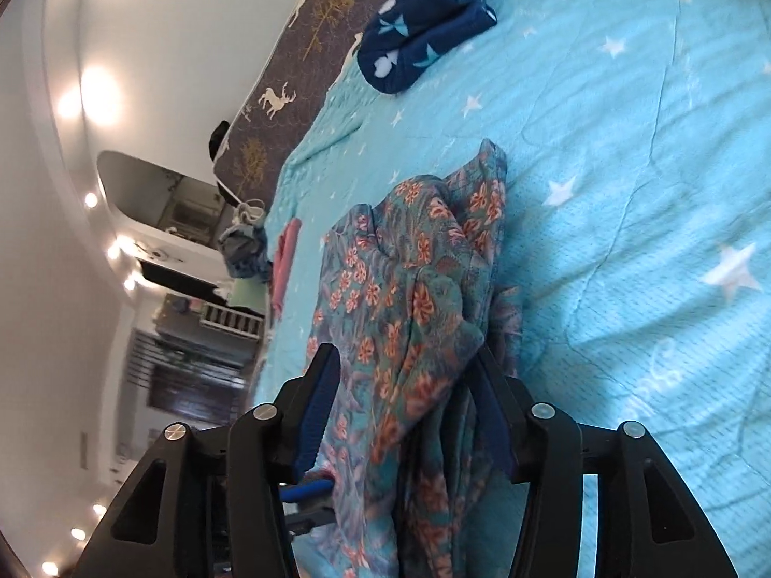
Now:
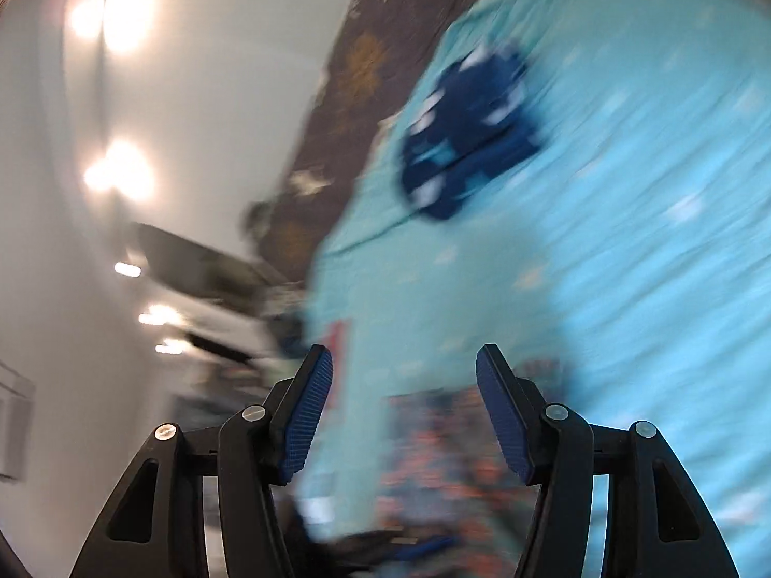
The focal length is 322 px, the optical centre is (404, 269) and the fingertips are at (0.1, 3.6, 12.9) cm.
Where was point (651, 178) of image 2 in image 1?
[579, 37]
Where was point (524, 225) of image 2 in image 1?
[465, 77]
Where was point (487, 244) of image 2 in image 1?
[430, 97]
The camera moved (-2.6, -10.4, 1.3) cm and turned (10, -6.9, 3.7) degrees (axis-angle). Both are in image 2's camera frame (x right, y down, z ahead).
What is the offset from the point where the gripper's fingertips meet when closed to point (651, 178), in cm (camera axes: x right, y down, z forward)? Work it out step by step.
Match in image 1: (579, 37)
Lens distortion: too large to triangulate
Estimated depth ≈ 18.2 cm
Right of the camera ≈ 18.6 cm
Down from the camera ≈ -6.8 cm
Offset = (right, down, depth) - fingertips = (18.6, -6.8, 18.2) - (0.1, 3.6, 12.9) = (18.5, -10.4, 5.3) cm
Would the fingertips close on that exact spot? no
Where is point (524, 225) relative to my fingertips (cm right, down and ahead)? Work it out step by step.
Match in image 1: (465, 77)
Lens distortion: too large to triangulate
Estimated depth ≈ 27.8 cm
Right of the camera ≈ 11.0 cm
Down from the camera ≈ -4.1 cm
Offset = (right, down, depth) - fingertips = (11.0, -4.1, 27.8) - (0.1, 3.6, 12.9) = (10.9, -7.7, 14.9) cm
Would the fingertips close on that exact spot? no
